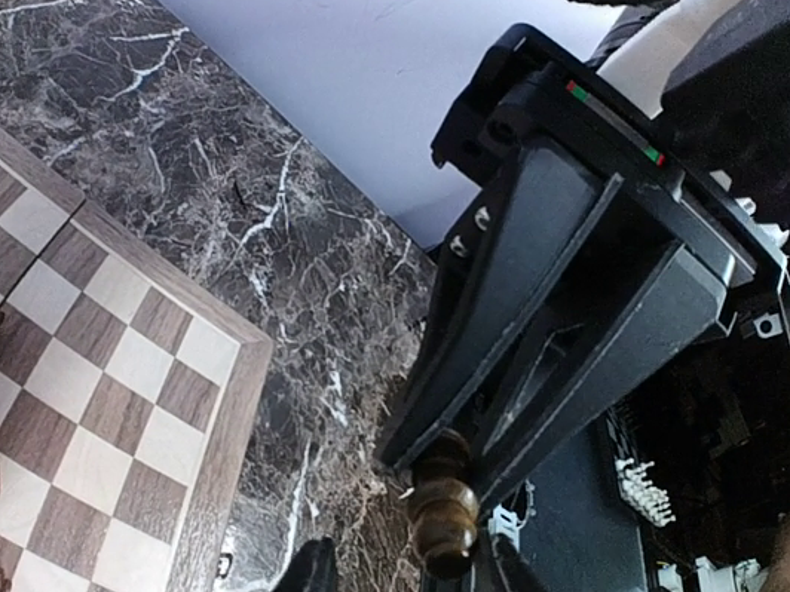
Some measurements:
Input: State the gripper-frame displacement from the fingertips to the marble. Give it in cm. Answer in a sentence.
Output: Shift 27.2 cm left, 14.3 cm up and 28.7 cm forward.
Input: You're trying to reach the board at 115,386. Move left or right? Tell me briefly.
Output: My answer: left.
Input: How far is the board at 115,386 beyond where the jaws currently end, along the gripper axis in cm? Tell me briefly.
Output: 11.2 cm forward.
